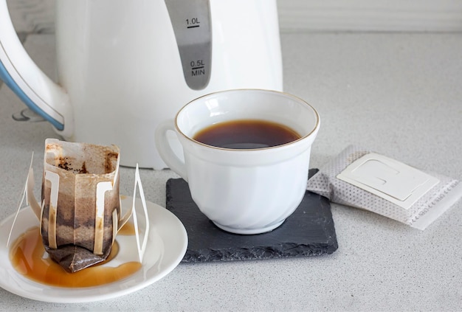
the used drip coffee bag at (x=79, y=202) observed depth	61.9 cm
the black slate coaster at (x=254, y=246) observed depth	65.9 cm
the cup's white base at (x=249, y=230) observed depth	67.1 cm
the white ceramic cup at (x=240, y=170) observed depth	63.4 cm
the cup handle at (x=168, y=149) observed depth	69.8 cm
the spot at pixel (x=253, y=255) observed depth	66.0 cm
